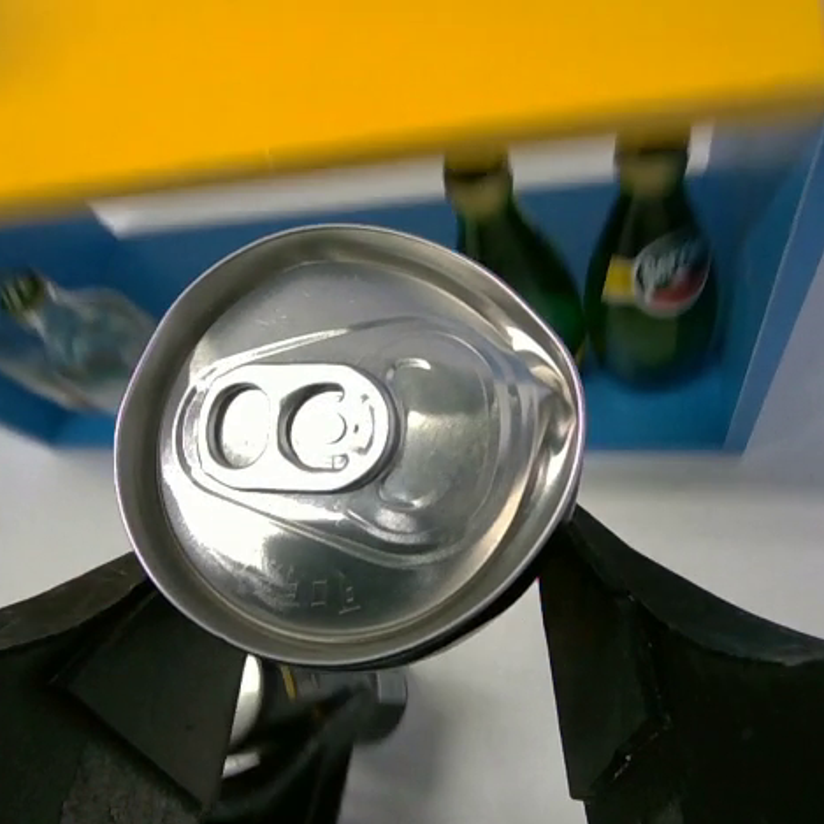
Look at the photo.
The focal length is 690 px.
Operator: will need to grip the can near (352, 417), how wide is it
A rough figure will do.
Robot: 6 centimetres
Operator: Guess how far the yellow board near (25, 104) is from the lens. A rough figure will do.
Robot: 25 centimetres
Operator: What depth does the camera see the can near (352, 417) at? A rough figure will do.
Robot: 9 centimetres
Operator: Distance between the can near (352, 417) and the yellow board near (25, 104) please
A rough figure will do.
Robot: 24 centimetres
